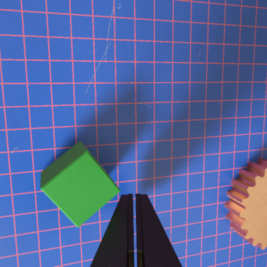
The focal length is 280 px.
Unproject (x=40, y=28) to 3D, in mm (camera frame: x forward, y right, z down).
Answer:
(117, -39, -44)

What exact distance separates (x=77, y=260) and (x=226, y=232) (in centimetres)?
8.7

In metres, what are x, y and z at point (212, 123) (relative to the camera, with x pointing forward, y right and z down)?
(0.149, 0.042, -0.006)

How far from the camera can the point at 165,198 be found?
0.147 m

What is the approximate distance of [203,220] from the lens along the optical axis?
0.157 m

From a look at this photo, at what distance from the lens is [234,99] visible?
0.151 metres

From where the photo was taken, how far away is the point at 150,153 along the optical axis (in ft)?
0.462

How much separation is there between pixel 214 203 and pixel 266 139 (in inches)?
1.91

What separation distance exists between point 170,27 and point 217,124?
0.057 metres

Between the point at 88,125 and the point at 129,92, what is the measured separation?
25 mm

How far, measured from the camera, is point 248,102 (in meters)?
0.154

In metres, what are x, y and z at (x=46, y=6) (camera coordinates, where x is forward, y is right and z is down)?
(0.116, -0.036, -0.053)

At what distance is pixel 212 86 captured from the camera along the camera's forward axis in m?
0.146

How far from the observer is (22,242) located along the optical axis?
0.128 m

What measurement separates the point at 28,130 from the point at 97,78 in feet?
0.125

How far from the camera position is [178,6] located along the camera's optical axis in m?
0.134

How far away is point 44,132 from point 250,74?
11.2 centimetres

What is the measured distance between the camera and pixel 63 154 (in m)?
0.126
